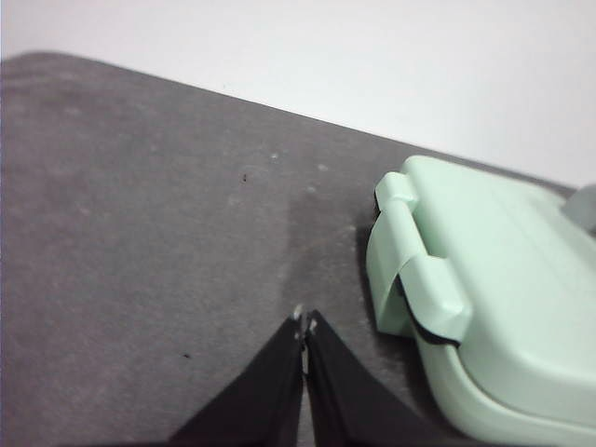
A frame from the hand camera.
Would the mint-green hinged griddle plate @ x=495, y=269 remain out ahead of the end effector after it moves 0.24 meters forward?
no

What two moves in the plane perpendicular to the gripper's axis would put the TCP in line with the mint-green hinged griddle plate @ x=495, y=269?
right by 0.112 meters, down by 0.043 meters

